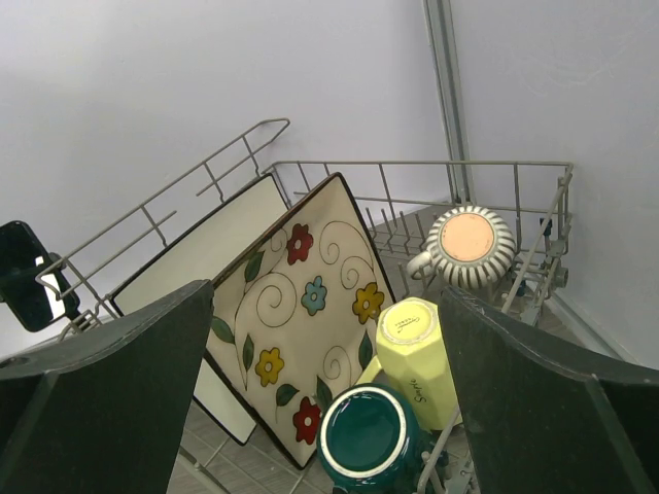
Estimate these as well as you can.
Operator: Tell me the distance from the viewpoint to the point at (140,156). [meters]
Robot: 0.691
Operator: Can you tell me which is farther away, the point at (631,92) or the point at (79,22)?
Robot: point at (79,22)
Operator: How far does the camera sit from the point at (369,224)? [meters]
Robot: 0.794
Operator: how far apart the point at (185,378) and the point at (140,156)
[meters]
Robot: 0.663
